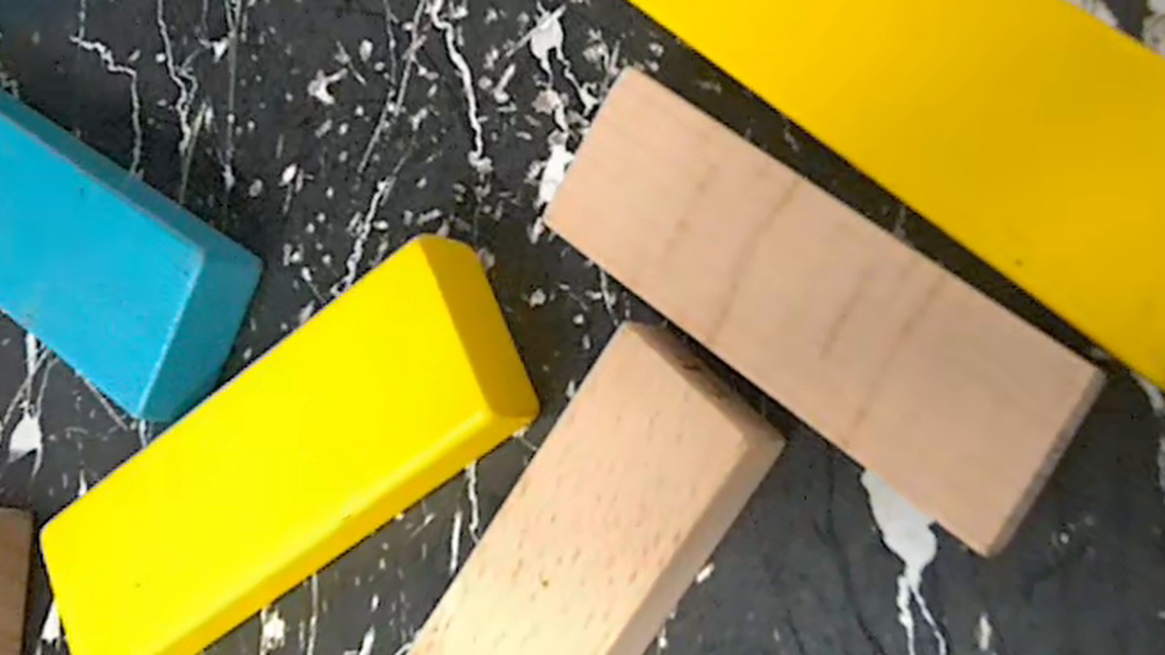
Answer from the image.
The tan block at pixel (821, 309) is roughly 2.5 cm across.
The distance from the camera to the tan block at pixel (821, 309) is 15.4 cm.
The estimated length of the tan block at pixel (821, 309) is 7.5 cm.
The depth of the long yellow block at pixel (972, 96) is 14.8 cm.
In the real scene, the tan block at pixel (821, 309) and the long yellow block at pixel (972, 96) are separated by 3.1 cm, point to point.
